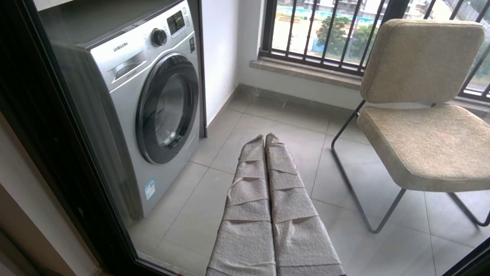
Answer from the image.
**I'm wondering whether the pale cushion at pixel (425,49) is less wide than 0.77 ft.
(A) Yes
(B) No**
(B)

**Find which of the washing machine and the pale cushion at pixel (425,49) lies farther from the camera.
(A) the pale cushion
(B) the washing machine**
(A)

